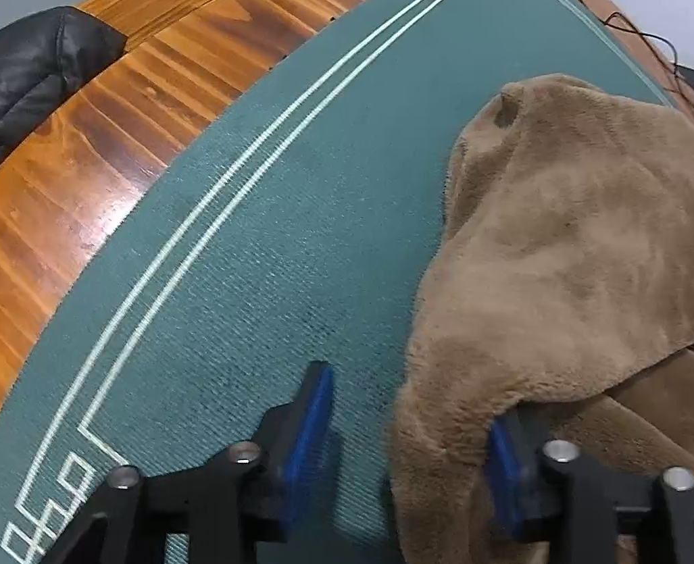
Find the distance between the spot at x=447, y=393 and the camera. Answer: 101 millimetres
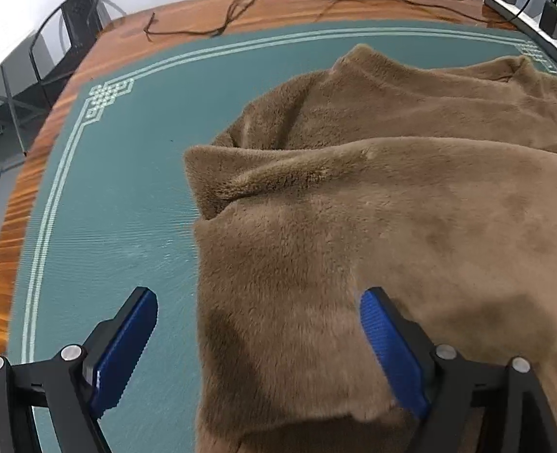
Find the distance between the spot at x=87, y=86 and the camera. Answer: 326 millimetres
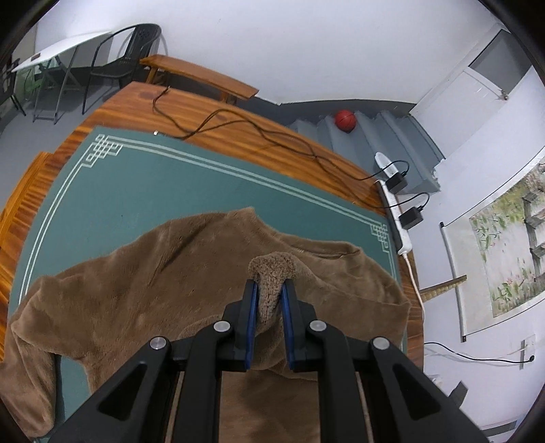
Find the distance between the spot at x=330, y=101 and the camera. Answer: 1581 millimetres
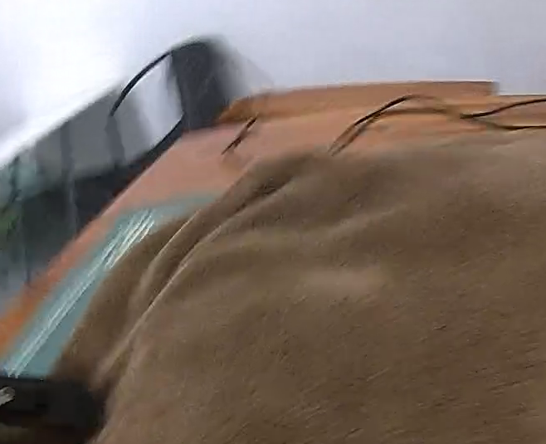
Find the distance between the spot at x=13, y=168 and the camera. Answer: 2276 millimetres
